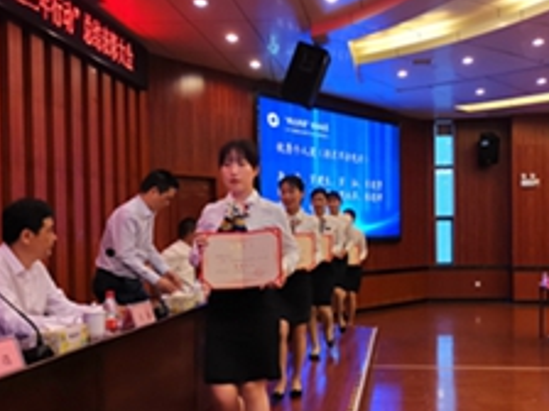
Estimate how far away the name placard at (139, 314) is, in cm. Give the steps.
Endpoints: (125, 319), (154, 312)
Actual size ≈ 14.4 cm
Size in pixels = √((154 − 125)² + (319 − 312)²) = 30 px
Focal length ≈ 670 px
Depth = focal length × actual size / size in pixels = 670 × 14.4 / 30 = 321.6 cm
